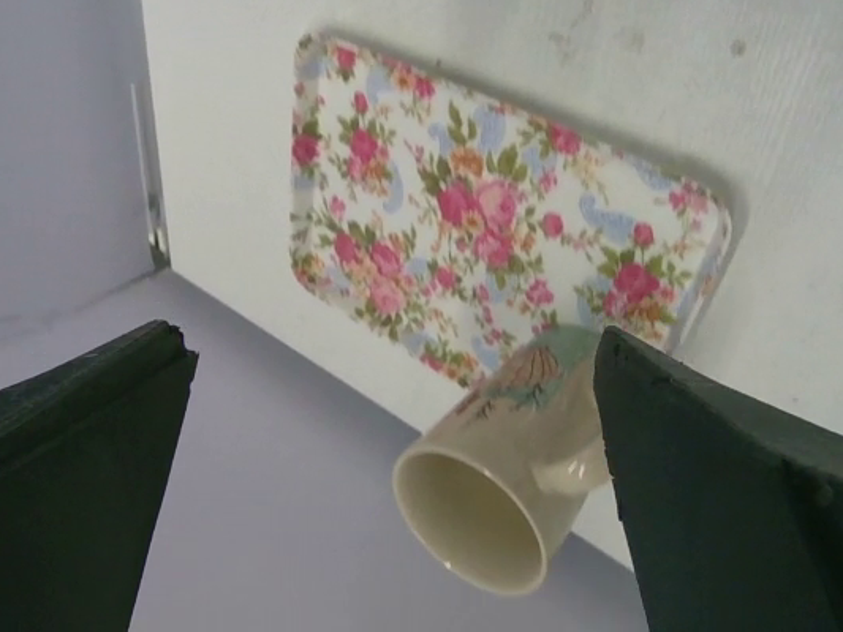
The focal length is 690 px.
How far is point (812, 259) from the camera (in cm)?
32.4
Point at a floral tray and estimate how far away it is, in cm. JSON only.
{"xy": [489, 229], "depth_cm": 43.5}
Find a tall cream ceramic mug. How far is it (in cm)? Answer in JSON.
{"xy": [503, 466], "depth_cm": 32.1}
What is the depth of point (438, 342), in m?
0.510
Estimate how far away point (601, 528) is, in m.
0.490
